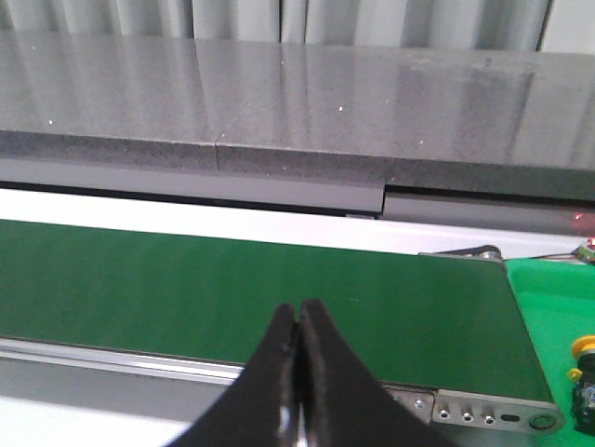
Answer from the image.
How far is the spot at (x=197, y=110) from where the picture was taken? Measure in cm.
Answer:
Around 69.9 cm.
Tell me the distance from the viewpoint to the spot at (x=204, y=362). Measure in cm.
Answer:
The depth is 32.8 cm.
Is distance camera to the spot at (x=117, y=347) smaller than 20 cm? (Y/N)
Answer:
N
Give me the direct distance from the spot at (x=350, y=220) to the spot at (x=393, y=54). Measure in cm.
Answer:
Best guess: 57.0 cm.
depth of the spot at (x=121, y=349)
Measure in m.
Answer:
Roughly 0.335 m from the viewpoint.
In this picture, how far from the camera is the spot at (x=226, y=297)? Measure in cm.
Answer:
Approximately 38.4 cm.
